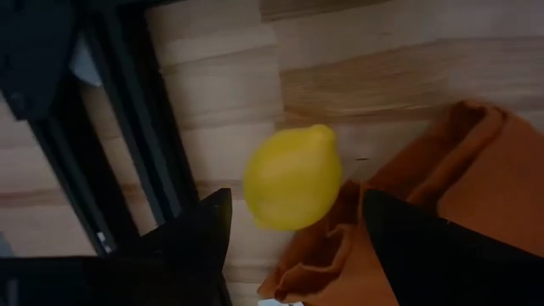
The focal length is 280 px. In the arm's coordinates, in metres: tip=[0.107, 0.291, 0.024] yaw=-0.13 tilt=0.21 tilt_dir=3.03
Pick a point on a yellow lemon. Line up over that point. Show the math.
Yellow lemon: pixel (291, 177)
Spot straight below the gripper: (301, 194)
Error right in the image ≈ -0.004 m
Error up in the image ≈ 0.008 m
Image right, in the arm's axes = (cos(yaw), sin(yaw)) = (cos(-0.13), sin(-0.13)) = (0.992, -0.130)
Image up, in the arm's axes = (-sin(yaw), cos(yaw)) = (0.130, 0.992)
Move = error right * image right + error up * image up = -0.004 * (0.992, -0.130) + 0.008 * (0.130, 0.992) = (-0.003, 0.008) m
Goal = tip + move = (0.107, 0.291) + (-0.003, 0.008) = (0.104, 0.299) m
Distance to move = sqrt((-0.003)^2 + 0.008^2) = 0.009 m
Lined up already (within 0.02 m)? 0.009 < 0.02, so yes
